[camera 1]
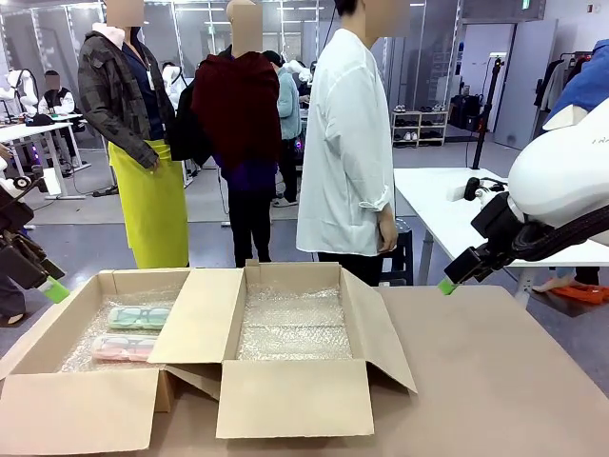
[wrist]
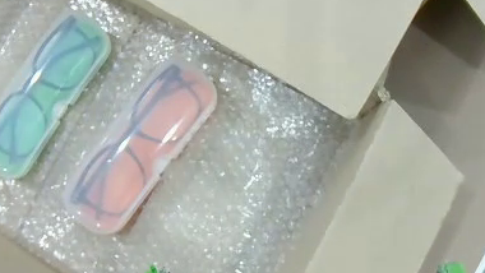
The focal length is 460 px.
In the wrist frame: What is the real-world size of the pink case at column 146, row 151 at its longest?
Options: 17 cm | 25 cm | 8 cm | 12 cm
17 cm
